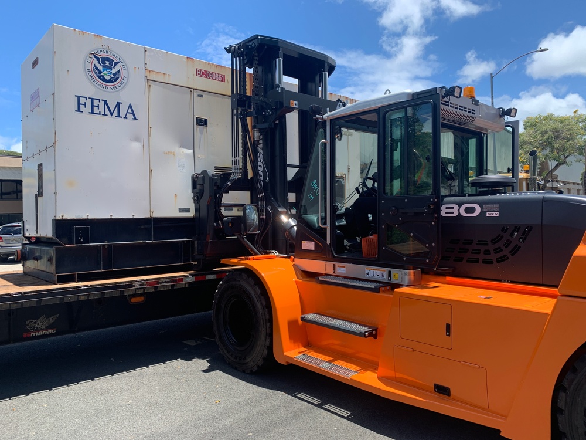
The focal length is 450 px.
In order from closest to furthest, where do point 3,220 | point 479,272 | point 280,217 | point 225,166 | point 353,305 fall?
point 479,272 → point 353,305 → point 280,217 → point 225,166 → point 3,220

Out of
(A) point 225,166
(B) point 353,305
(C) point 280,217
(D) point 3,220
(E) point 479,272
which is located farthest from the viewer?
(D) point 3,220

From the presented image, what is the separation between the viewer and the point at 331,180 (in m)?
4.59

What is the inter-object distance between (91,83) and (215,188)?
2062 mm

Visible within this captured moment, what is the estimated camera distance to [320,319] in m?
4.47

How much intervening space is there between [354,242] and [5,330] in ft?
12.2

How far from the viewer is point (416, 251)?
3.85 m

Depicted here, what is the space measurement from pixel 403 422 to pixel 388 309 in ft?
3.25

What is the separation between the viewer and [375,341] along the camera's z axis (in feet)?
13.3

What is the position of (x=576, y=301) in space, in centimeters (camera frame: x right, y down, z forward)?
(167, 48, 263)

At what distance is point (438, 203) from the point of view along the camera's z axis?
3.68m

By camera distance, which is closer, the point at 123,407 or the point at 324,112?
the point at 123,407

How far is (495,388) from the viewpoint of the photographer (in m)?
3.04

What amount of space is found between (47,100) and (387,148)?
4.35 metres

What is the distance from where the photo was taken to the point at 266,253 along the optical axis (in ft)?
19.9

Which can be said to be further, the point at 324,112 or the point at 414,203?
the point at 324,112

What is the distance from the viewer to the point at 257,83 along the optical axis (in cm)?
625

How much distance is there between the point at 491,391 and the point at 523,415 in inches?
9.8

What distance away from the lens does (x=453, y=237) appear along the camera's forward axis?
150 inches

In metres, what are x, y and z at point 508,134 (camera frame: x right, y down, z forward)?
(2.29, -0.91, 4.77)

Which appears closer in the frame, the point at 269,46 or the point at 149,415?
the point at 149,415

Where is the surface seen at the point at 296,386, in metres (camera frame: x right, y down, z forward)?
(0.03, 1.79, 4.84)

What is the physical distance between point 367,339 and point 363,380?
42 cm
